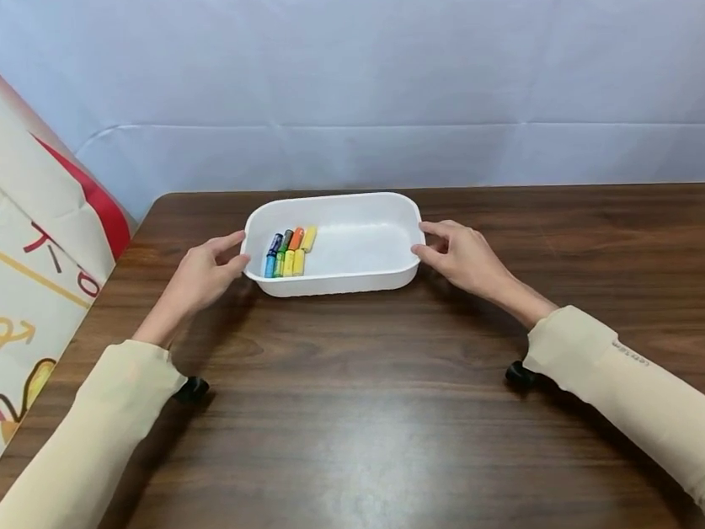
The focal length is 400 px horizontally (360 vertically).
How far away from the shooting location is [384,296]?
1.844ft

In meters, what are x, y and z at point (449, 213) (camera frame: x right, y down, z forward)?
(0.162, -0.095, 0.659)

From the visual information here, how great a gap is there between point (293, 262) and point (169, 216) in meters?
0.279

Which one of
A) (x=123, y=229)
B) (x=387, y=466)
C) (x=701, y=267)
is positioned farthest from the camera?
(x=123, y=229)

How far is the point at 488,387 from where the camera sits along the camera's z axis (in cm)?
45.9

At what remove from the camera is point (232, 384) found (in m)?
0.500

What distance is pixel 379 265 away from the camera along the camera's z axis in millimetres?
587

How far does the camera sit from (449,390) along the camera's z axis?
463 mm

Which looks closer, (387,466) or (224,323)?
(387,466)

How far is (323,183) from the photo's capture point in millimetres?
691

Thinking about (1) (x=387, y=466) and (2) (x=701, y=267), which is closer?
(1) (x=387, y=466)

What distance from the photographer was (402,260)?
22.91 inches

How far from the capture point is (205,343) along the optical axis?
0.544 metres

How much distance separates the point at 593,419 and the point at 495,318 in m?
0.158

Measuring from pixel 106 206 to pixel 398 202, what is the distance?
44.5cm

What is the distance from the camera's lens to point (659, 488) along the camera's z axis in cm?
38.0

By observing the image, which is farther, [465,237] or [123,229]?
[123,229]

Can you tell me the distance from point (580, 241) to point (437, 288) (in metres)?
0.232

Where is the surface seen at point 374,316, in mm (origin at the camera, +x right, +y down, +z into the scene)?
(31, 77, 542)

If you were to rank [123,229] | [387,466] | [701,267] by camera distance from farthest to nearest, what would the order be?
[123,229]
[701,267]
[387,466]

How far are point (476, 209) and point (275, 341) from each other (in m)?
0.394

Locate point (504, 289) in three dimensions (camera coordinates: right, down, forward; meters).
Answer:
(0.165, 0.030, 0.428)

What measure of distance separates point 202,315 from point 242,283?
0.237ft
